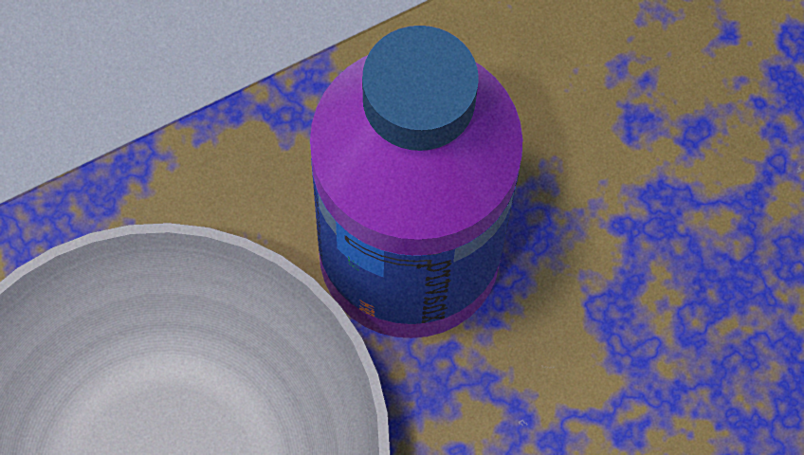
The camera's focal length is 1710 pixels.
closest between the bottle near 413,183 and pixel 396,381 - the bottle near 413,183
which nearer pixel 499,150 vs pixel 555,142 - pixel 499,150
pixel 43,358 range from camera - 53.2 cm
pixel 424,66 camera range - 44.2 cm
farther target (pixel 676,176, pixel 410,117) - pixel 676,176
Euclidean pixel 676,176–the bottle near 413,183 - 14.7 cm
